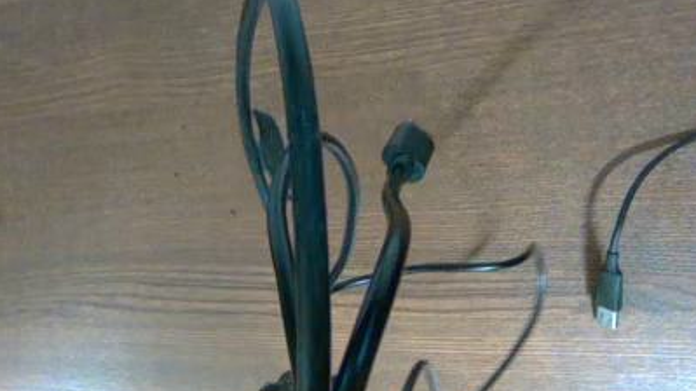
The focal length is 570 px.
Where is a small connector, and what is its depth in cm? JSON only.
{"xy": [609, 292], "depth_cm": 35.1}
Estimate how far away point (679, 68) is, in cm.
34.2
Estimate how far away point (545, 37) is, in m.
0.364
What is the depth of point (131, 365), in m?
0.455
